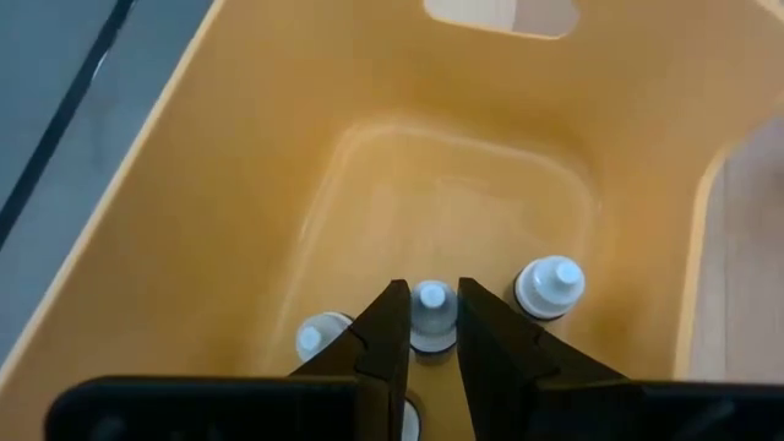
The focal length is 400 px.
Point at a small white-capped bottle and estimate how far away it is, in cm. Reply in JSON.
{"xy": [551, 281], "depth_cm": 11.0}
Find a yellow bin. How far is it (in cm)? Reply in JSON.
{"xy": [376, 145], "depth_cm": 17.2}
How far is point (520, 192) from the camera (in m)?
0.160
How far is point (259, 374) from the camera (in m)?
0.145
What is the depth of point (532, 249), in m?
0.152
